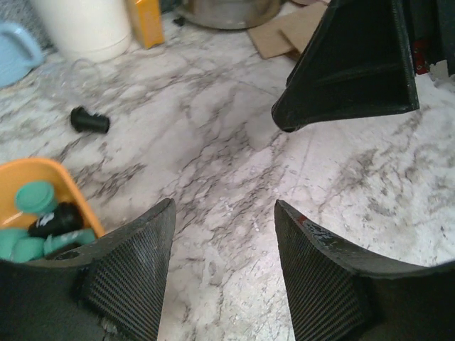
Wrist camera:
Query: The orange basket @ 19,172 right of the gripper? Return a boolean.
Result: False
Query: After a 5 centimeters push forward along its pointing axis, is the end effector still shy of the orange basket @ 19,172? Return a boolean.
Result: True
